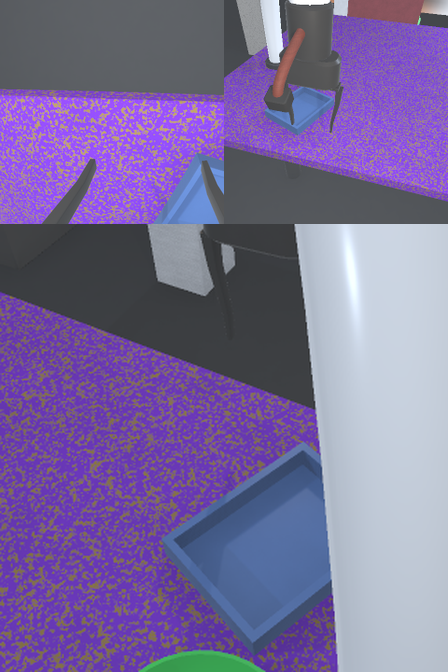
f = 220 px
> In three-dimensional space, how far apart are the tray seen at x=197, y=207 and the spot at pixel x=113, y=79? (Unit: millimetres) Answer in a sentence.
The spot at pixel x=113, y=79 lies at a distance from the tray seen at x=197, y=207 of about 782 mm.
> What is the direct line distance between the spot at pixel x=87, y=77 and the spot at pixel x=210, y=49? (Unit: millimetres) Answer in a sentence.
In the real scene, the spot at pixel x=87, y=77 and the spot at pixel x=210, y=49 are separated by 571 mm, point to point.
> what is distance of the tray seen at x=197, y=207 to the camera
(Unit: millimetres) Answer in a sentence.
The camera sees the tray seen at x=197, y=207 at a depth of 274 mm.
